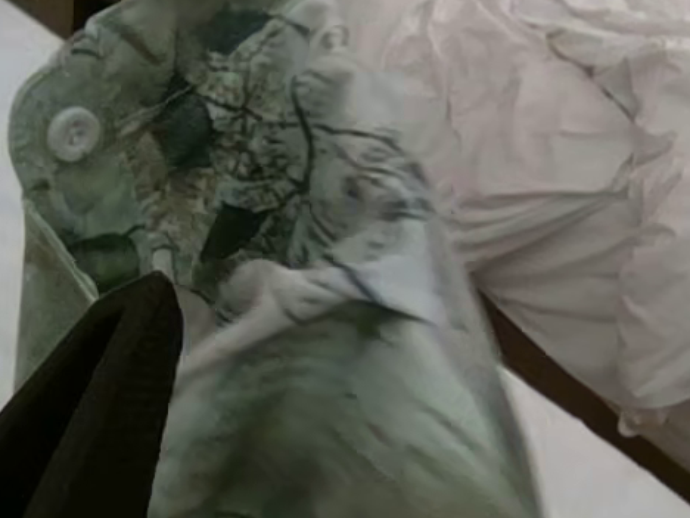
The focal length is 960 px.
Operator: Say the depth of pixel (x=504, y=112). Give it in meters. Reply in plain English.
Robot: Roughly 1.22 m from the viewpoint.
Operator: Can you tell how far pixel (x=441, y=24) is from the camera (meters)? Reply in plain English.
Robot: Roughly 1.31 m from the viewpoint.
Operator: Which is farther from the spot the photo was taken from, pixel (x=634, y=3) or pixel (x=687, y=343)? Reply in plain English.
Robot: My answer is pixel (x=634, y=3).
Operator: What's the range from the camera to pixel (x=600, y=27) (meters)? Reply in plain English.
Robot: Approximately 1.25 m.
Operator: Give the depth of pixel (x=677, y=50) relative to the camera. Give it in meters. Reply in plain English.
Robot: That's 1.10 m.
Operator: the depth at pixel (x=502, y=222) (meters)? Reply in plain English.
Robot: Its depth is about 1.22 m.
